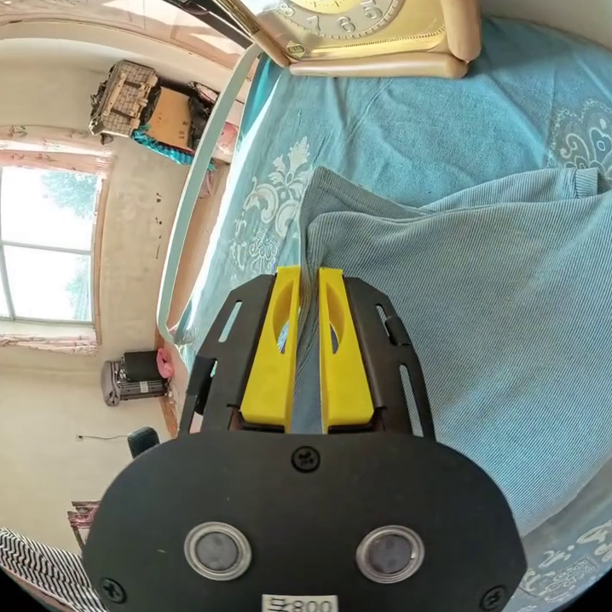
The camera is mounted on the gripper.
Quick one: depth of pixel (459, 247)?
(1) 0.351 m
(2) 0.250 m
2
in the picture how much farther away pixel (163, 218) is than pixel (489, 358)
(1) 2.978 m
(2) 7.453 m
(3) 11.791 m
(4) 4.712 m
1
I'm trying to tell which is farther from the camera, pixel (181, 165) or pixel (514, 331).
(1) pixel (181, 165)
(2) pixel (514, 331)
1
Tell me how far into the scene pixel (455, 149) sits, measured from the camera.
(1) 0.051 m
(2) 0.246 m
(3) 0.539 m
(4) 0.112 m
2
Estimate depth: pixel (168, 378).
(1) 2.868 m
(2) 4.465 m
2
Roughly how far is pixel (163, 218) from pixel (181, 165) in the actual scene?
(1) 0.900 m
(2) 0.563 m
1
